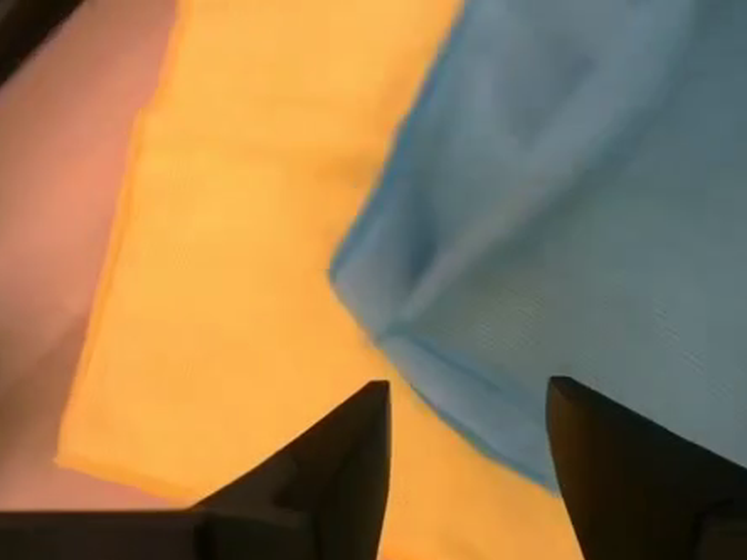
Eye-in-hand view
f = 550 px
Cropping away the half of the image with the part of the yellow towel at (229, 352), which half would be kept, left or right?
=> right
If the turquoise towel at (651, 226) were dragged vertically to the bottom of the photo, would the bottom-left quarter contain it?
=> no
In a 1x2 grid whose cells are indexed by decreasing x, which cell contains the turquoise towel at (651, 226), column 0 or column 1?
=> column 0
